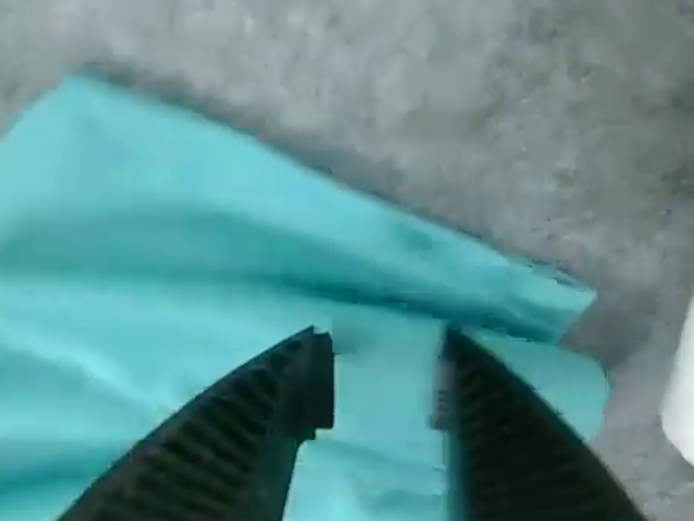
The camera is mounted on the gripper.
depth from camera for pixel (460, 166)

~130 millimetres

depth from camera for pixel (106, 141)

~130 millimetres

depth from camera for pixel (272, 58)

~121 millimetres

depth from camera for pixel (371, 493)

~191 millimetres

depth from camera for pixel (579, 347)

~155 millimetres

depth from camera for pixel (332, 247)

~141 millimetres

